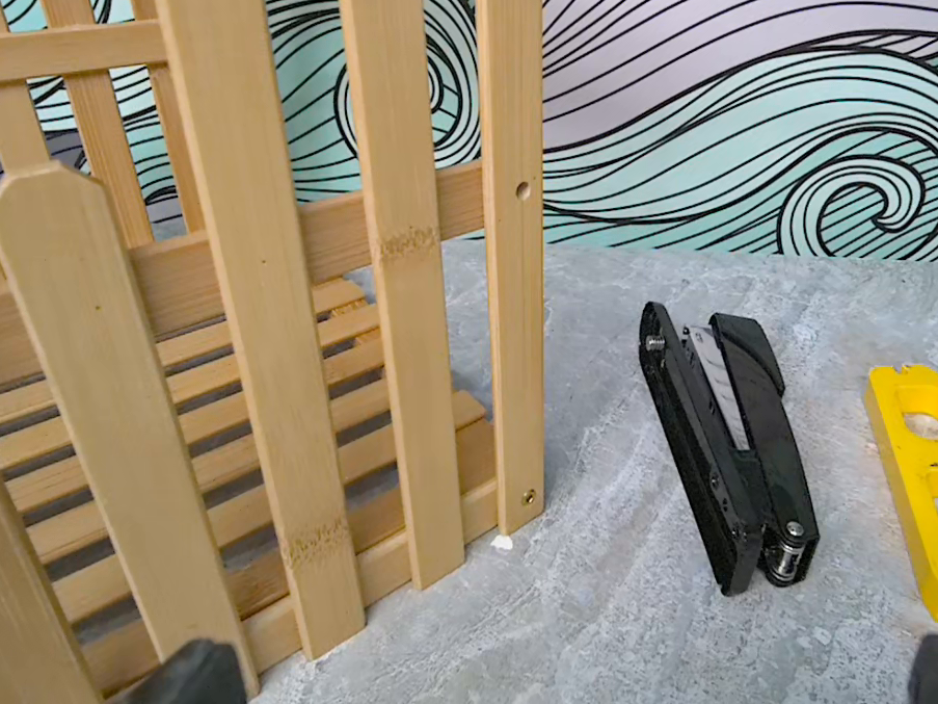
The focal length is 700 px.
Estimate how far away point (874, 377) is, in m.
0.34
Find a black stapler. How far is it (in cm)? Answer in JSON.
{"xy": [714, 370], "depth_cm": 33.3}
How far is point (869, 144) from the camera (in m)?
0.47
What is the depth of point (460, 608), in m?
0.25
